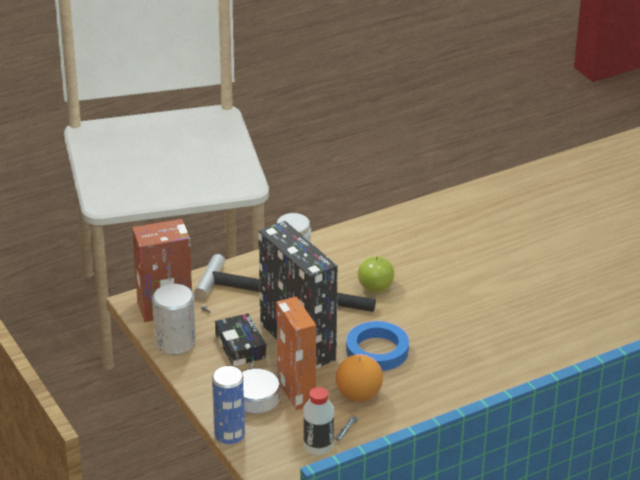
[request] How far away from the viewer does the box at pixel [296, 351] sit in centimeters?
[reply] 311cm
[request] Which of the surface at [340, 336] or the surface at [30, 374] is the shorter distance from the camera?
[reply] the surface at [30, 374]
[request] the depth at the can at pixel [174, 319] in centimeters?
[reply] 326cm
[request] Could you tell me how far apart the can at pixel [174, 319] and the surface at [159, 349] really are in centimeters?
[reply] 9cm
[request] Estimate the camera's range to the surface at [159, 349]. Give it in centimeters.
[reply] 331cm
